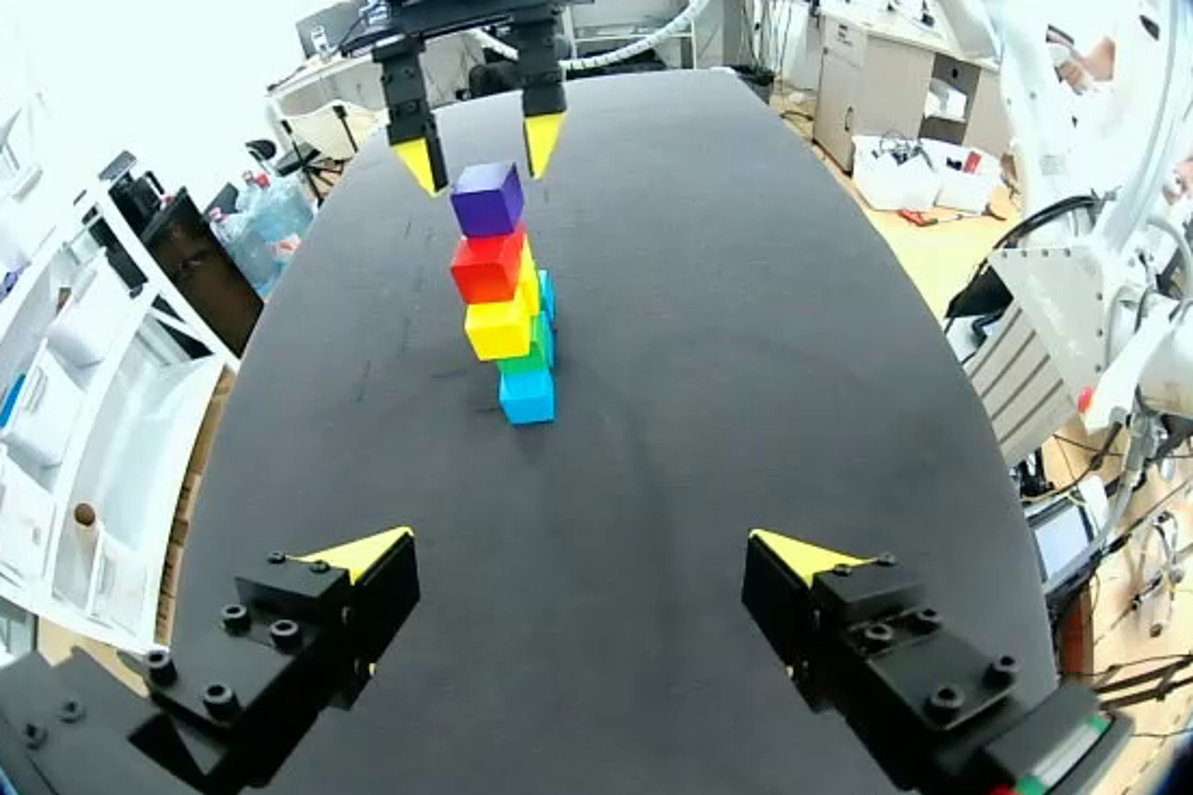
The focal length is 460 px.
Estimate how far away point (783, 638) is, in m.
0.08
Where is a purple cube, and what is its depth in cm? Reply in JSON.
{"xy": [487, 197], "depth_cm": 22.5}
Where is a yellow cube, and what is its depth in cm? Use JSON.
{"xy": [498, 327], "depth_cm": 25.0}
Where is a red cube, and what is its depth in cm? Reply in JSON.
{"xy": [483, 262], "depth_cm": 23.6}
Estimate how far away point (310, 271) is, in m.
0.47
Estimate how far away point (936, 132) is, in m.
1.51
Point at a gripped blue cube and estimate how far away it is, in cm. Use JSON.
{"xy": [526, 392], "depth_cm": 28.8}
